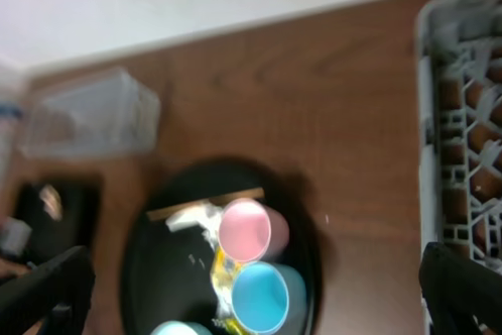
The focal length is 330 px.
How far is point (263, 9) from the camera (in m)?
0.554
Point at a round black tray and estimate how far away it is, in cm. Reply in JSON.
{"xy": [166, 286], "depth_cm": 54.5}
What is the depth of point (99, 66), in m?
0.818
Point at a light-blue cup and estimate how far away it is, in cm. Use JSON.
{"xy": [269, 289], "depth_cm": 44.5}
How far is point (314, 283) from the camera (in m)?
0.421
